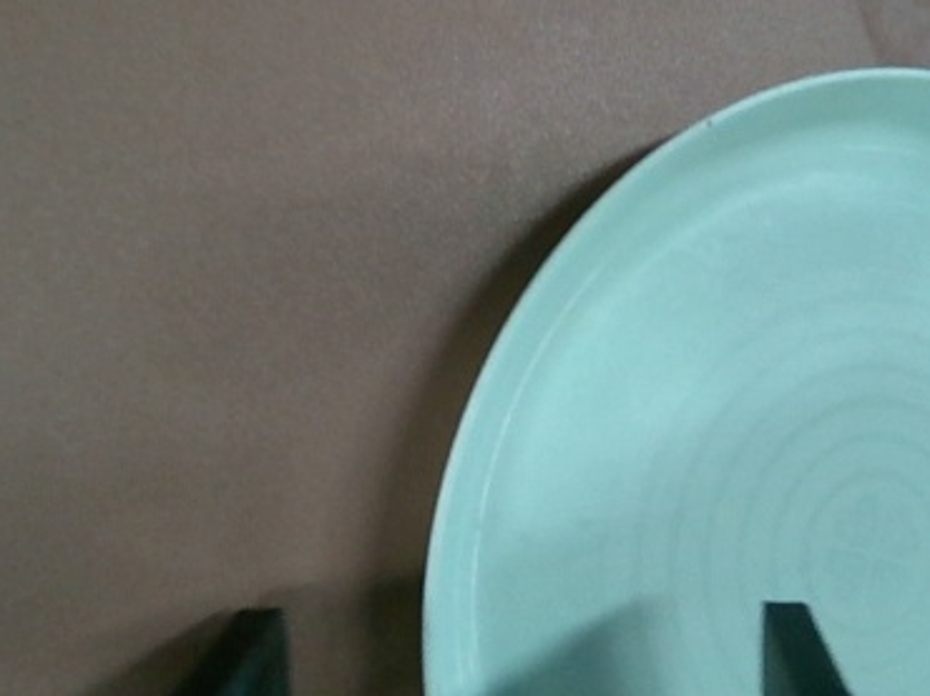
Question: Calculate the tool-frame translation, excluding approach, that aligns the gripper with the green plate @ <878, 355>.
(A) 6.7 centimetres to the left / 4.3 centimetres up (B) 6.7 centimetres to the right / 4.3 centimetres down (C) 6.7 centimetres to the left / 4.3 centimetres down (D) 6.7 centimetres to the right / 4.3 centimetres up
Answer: (D) 6.7 centimetres to the right / 4.3 centimetres up

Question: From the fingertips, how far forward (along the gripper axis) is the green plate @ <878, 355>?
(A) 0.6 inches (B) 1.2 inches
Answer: (B) 1.2 inches

